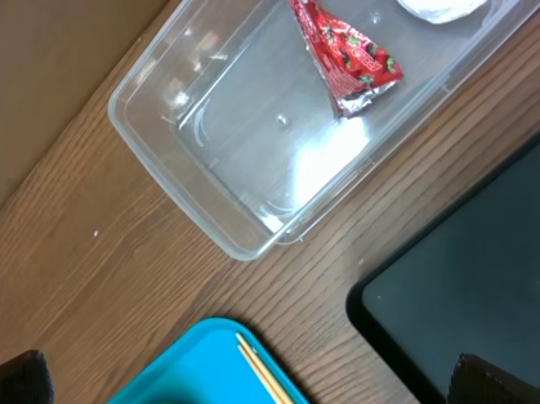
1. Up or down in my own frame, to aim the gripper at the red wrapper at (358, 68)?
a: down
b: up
b
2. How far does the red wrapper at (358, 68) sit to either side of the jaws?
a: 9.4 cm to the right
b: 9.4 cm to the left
a
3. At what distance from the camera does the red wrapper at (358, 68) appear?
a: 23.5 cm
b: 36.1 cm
b
